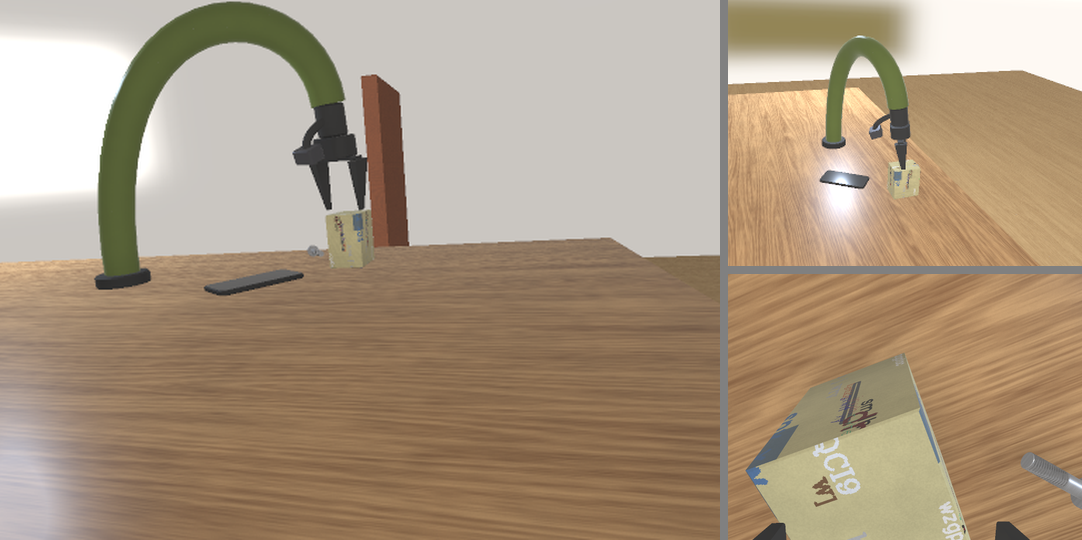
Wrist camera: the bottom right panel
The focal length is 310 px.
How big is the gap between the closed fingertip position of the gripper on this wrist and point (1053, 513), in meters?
0.17

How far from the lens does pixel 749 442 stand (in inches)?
7.70

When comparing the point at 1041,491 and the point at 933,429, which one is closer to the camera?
the point at 933,429

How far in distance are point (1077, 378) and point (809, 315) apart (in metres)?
0.17

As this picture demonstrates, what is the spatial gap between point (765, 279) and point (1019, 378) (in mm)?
155

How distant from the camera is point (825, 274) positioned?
16.4 centimetres

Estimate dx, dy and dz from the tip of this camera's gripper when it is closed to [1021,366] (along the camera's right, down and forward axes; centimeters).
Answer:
(7.5, -6.8, 8.3)

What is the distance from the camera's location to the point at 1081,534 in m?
0.24

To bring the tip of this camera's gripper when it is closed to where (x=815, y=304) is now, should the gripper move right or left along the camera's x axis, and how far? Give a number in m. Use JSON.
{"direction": "left", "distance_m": 0.044}

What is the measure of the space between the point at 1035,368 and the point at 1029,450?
5.7 cm

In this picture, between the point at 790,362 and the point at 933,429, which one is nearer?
the point at 790,362

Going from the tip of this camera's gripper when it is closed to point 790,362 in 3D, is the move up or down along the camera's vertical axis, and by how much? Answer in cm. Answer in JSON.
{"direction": "up", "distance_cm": 7.0}

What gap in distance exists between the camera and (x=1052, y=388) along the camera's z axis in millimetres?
194

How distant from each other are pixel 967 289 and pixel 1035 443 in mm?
110

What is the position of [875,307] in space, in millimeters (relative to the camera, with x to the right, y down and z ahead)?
(-16, -55, 171)

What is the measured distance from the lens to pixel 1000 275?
169 millimetres

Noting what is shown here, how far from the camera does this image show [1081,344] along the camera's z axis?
185mm

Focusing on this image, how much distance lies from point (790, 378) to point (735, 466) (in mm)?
72

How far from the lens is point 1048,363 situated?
0.19 metres

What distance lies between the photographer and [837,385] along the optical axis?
16.4 cm

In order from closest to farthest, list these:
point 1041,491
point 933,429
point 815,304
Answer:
point 815,304, point 933,429, point 1041,491

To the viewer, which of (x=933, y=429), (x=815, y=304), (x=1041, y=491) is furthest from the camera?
(x=1041, y=491)

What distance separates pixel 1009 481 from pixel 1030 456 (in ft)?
0.10

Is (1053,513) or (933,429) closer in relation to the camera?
(933,429)

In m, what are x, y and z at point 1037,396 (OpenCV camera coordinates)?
(0.084, -0.007, 0.195)

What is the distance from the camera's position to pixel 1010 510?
226mm

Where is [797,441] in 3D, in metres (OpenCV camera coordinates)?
(-0.037, 0.012, 0.107)
